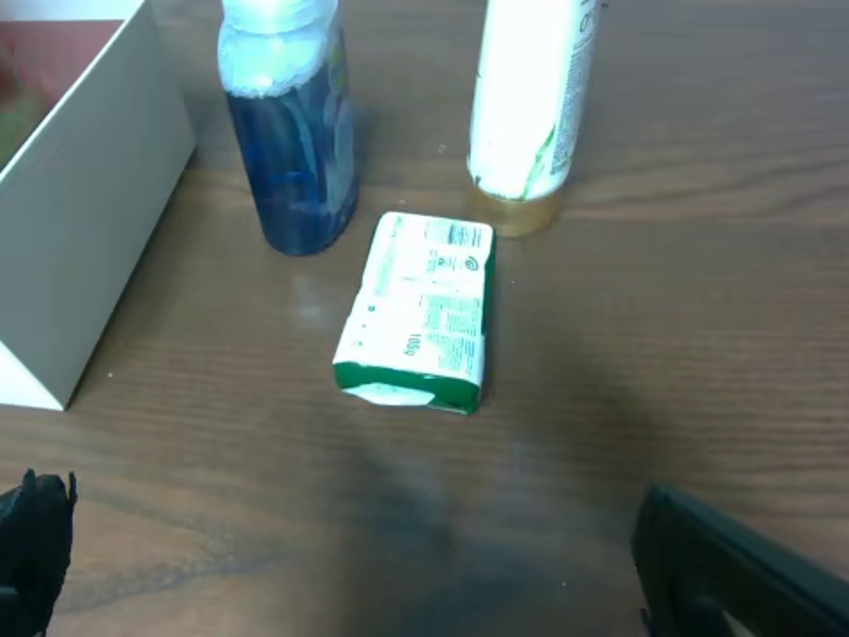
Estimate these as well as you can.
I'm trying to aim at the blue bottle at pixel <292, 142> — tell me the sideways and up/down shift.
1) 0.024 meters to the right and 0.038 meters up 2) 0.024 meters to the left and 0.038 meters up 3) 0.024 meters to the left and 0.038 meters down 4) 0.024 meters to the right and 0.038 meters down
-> 2) 0.024 meters to the left and 0.038 meters up
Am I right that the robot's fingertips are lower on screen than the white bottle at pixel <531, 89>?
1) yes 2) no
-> 1) yes
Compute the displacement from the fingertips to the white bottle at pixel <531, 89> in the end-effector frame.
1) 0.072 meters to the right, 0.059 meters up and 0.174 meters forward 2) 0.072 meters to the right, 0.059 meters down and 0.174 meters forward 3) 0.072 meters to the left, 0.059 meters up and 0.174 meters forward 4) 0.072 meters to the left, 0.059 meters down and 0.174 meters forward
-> 1) 0.072 meters to the right, 0.059 meters up and 0.174 meters forward
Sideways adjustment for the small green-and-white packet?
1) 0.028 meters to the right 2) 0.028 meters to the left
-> 1) 0.028 meters to the right
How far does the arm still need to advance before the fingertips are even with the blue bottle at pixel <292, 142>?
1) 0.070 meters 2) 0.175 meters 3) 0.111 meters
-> 2) 0.175 meters
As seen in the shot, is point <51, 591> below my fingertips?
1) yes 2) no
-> 1) yes
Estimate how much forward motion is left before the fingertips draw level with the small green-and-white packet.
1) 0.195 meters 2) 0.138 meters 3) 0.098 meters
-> 2) 0.138 meters
